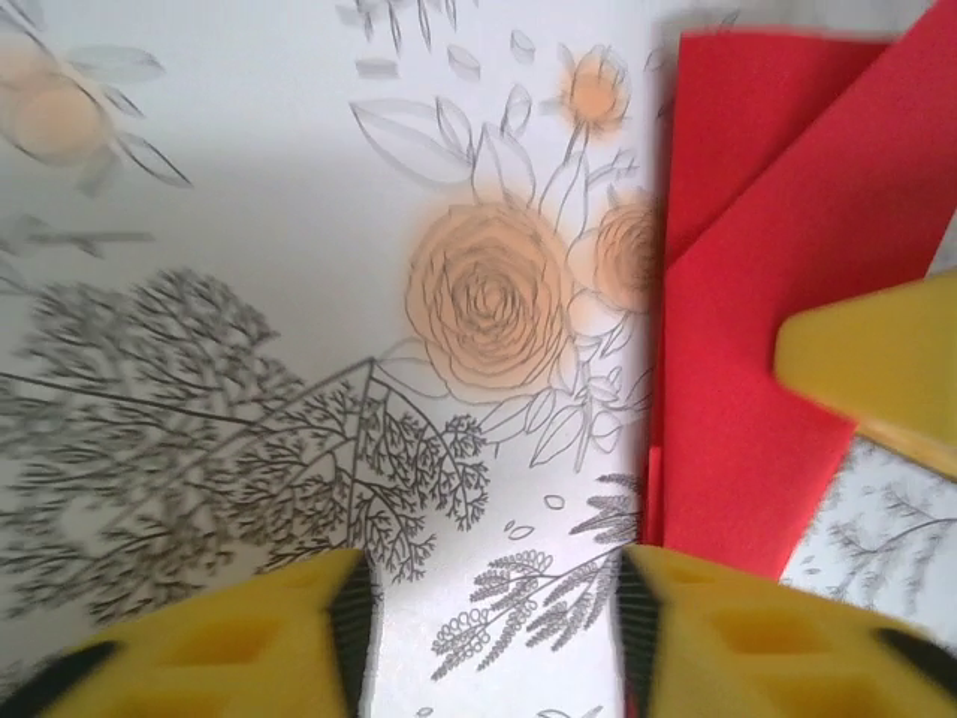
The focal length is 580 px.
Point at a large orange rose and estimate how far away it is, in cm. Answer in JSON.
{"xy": [489, 283], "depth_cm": 12.0}
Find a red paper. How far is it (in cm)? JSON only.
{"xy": [815, 160], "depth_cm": 13.1}
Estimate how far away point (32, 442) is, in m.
0.083
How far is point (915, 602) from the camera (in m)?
0.209
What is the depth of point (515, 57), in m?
0.123
